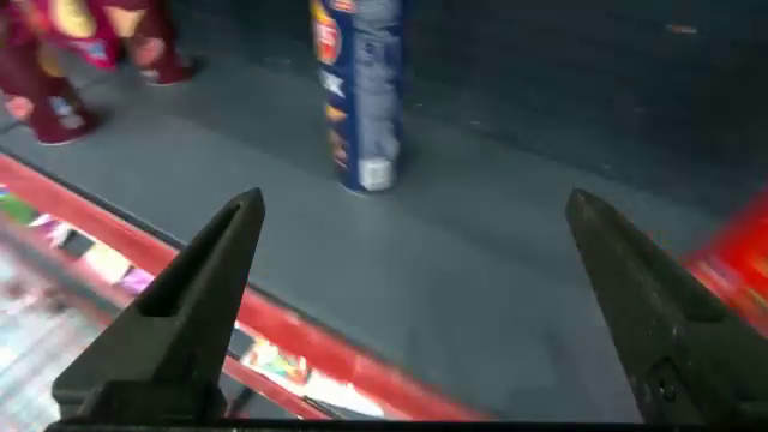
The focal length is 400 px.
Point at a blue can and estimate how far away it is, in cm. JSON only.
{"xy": [355, 24], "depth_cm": 25.6}
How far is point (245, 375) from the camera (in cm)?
69.1
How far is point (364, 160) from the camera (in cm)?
35.4
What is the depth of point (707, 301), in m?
0.079
